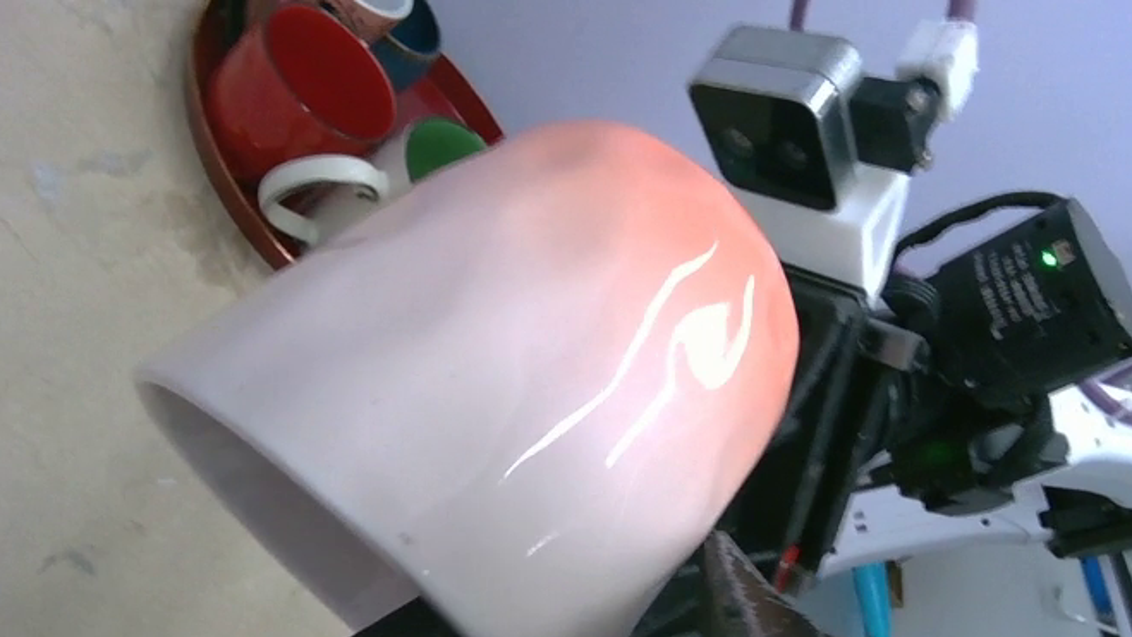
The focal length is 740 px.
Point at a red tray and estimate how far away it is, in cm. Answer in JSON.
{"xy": [444, 95], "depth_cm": 65.2}
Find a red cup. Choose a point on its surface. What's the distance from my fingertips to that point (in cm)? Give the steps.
Where the fingertips would meet: at (615, 540), depth ≈ 14.8 cm
Red cup: at (318, 84), depth ≈ 47.7 cm
Ahead = object depth − fingertip depth = 47.7 − 14.8 = 32.9 cm
Right of the fingertips ≈ -21.2 cm
Down from the fingertips ≈ -24.2 cm
Straight-line distance = √(ahead² + right² + down²) = √(32.9² + (-21.2)² + (-24.2)²) = 46.0 cm
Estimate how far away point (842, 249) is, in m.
0.21
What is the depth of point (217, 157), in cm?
42.4
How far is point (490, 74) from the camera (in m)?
0.66
